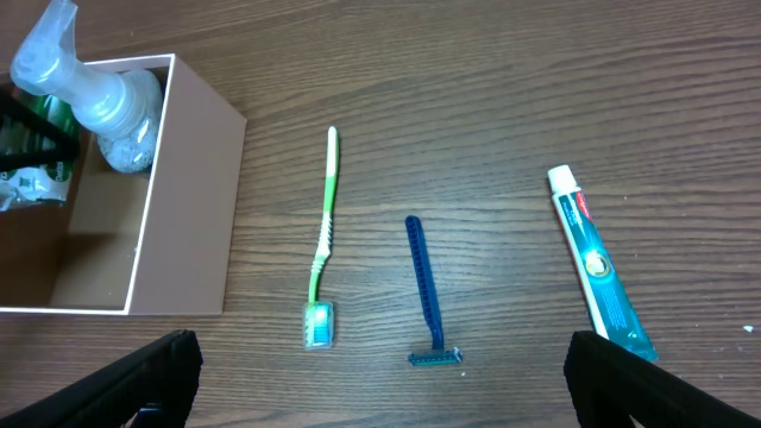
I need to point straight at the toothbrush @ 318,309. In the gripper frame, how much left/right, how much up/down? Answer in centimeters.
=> The alignment correction needed for the toothbrush @ 318,309 in the gripper's frame is 4.8 cm left and 12.5 cm down.
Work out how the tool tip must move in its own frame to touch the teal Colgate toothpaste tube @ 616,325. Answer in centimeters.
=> Move the gripper 16.2 cm right, 10.7 cm down and 13.5 cm forward.
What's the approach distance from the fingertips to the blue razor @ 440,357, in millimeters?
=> 142 mm forward.
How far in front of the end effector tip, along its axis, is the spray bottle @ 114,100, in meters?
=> 0.182 m.
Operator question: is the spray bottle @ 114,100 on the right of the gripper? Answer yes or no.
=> no
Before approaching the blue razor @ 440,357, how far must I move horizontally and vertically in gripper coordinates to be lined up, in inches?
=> To line the gripper up with the blue razor @ 440,357 in its own frame, it should move 1.8 in right and 5.6 in down.
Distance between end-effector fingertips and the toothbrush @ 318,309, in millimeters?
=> Looks like 218 mm.
